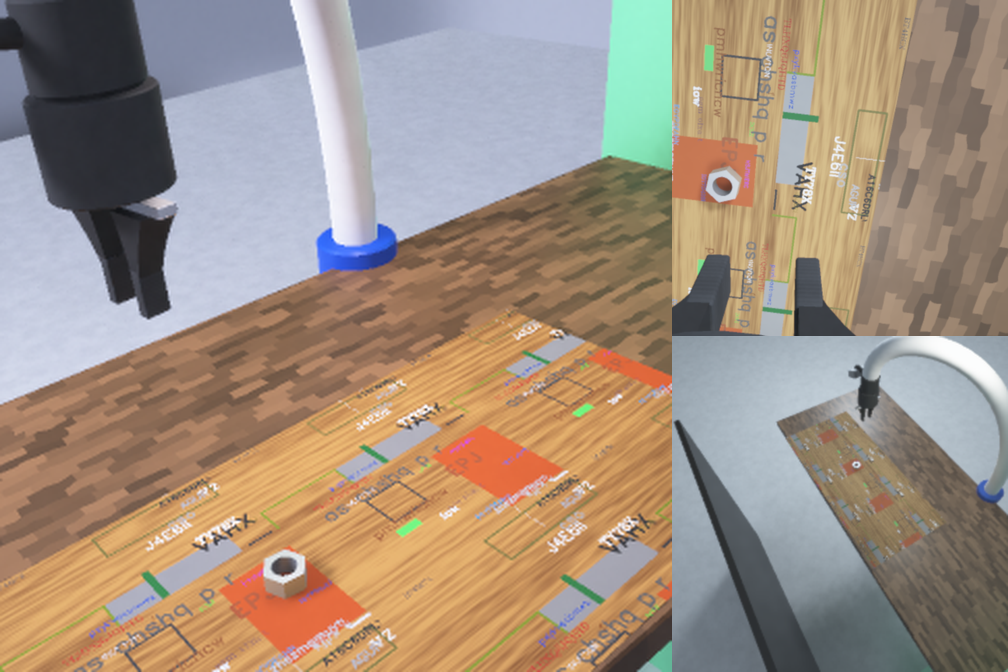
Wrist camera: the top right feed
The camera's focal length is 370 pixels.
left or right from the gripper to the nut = Left.
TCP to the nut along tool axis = 19 cm.
